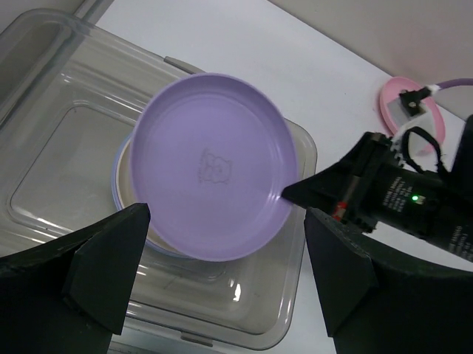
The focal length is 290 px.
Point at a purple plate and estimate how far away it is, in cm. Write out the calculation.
Pixel: (214, 166)
Endpoints: (172, 83), (256, 250)
Apparent span = sqrt((256 - 172)**2 + (250 - 83)**2) = 187 px
Actual span ~ 19.4 cm
Depth = focal length * actual span / apparent span = 290 * 19.4 / 187 = 30.1 cm
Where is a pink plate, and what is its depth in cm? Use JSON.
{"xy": [386, 100], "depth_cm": 68.0}
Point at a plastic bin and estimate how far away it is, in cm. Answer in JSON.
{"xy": [43, 88], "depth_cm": 40.2}
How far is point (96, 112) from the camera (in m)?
0.419
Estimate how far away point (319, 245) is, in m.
0.121
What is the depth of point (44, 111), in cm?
39.2
